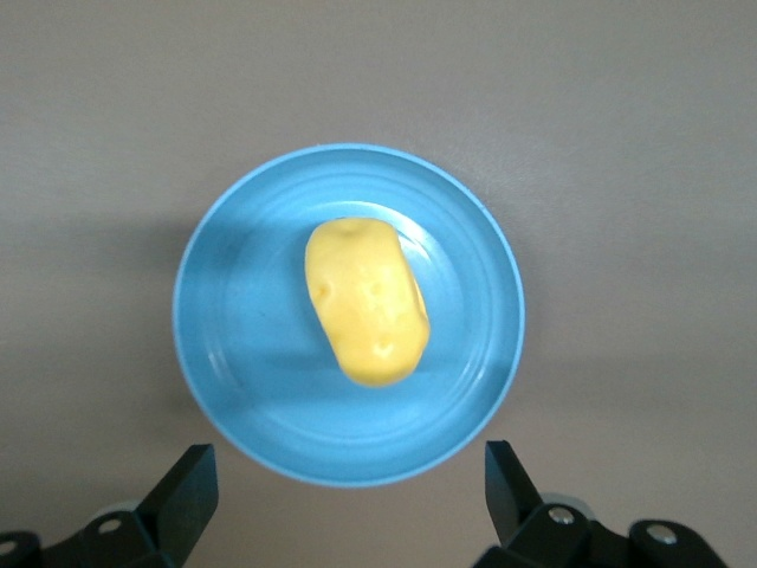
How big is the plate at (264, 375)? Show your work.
Actual size ≈ 19.4 cm
Opposite edges: (226, 192), (472, 438)
Size in pixels = √((472 − 226)² + (438 − 192)²) = 348 px
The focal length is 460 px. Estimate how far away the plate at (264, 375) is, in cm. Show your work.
Distance from the camera = focal length × actual size / size in pixels = 460 × 19.4 / 348 = 25.6 cm
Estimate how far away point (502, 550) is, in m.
0.086
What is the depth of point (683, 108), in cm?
25.9
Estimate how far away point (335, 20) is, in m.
0.253
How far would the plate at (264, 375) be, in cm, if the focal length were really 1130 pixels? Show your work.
Distance from the camera = focal length × actual size / size in pixels = 1130 × 19.4 / 348 = 63.0 cm
